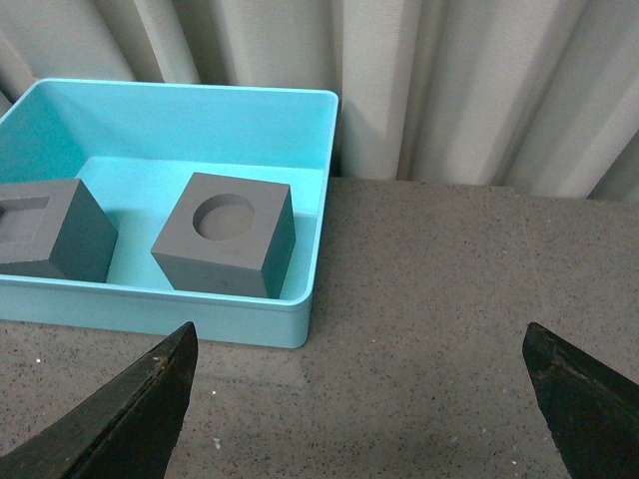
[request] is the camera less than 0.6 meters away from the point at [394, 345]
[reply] yep
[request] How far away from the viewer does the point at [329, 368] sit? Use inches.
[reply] 12.9 inches
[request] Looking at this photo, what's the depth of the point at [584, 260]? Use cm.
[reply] 38.8 centimeters
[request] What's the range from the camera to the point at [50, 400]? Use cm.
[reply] 31.6 centimeters
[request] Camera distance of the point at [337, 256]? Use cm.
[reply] 39.5 centimeters
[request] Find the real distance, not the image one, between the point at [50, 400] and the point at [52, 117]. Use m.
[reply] 0.297 meters
